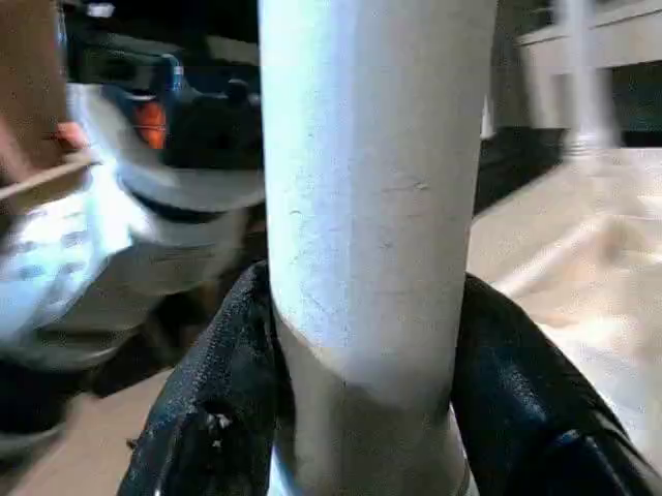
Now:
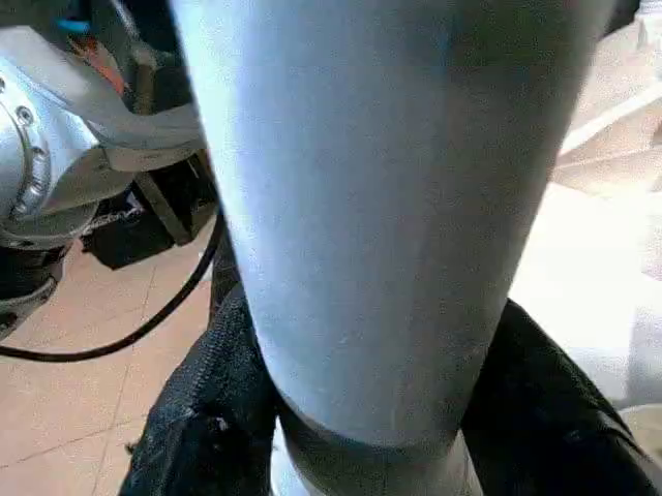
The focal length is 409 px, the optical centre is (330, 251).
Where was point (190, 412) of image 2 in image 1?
on the gripper
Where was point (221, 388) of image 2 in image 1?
on the gripper
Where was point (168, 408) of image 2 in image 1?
on the gripper
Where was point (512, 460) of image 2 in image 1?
on the gripper
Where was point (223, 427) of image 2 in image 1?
on the gripper
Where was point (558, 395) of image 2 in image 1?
on the gripper
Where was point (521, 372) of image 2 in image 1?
on the gripper
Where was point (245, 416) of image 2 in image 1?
on the gripper
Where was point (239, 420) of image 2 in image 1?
on the gripper
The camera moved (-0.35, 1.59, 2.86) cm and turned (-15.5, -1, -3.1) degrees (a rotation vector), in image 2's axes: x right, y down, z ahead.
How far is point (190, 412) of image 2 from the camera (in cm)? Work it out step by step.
Same point in image 1: it moves with the camera, so can't triangulate
Estimated depth ~ 6.3 cm
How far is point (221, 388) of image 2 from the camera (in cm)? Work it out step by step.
Same point in image 1: it moves with the camera, so can't triangulate
Estimated depth ~ 6.8 cm
